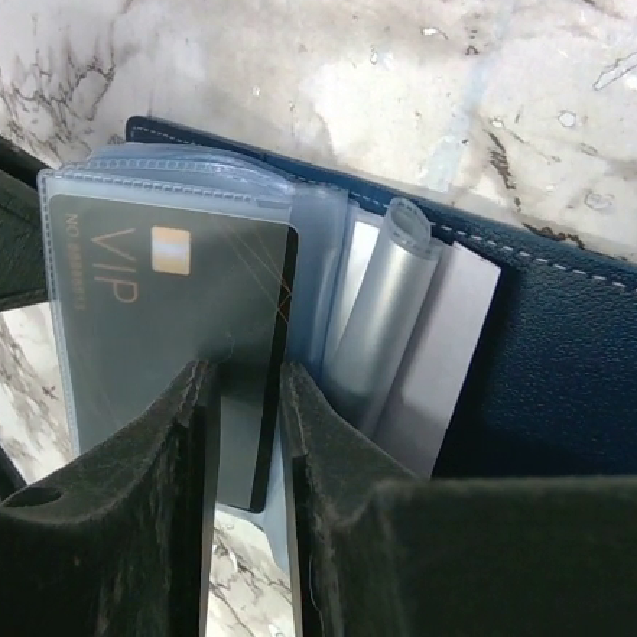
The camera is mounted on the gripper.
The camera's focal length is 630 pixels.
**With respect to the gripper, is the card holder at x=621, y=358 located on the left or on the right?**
right

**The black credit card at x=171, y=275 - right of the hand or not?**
no

